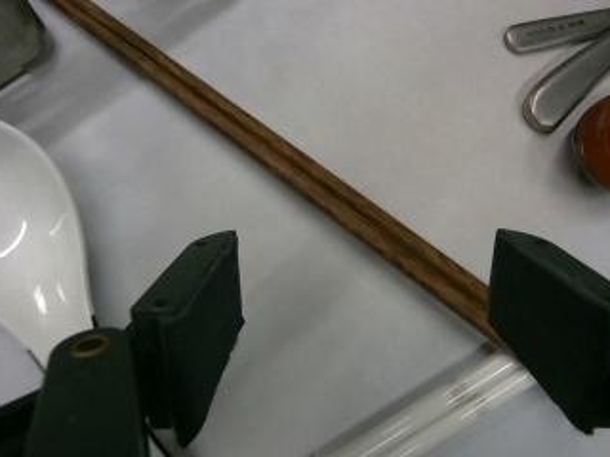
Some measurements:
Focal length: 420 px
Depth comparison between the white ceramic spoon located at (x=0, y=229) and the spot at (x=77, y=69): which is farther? spot at (x=77, y=69)
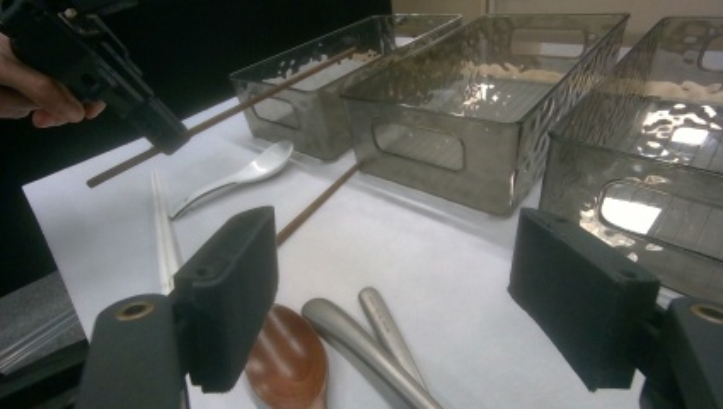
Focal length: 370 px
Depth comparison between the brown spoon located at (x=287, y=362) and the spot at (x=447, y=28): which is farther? spot at (x=447, y=28)
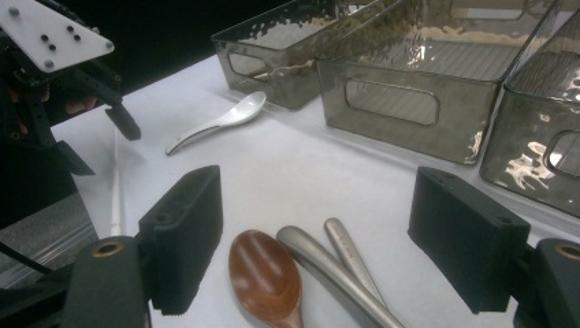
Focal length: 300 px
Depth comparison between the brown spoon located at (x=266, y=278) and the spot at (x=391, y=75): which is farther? spot at (x=391, y=75)
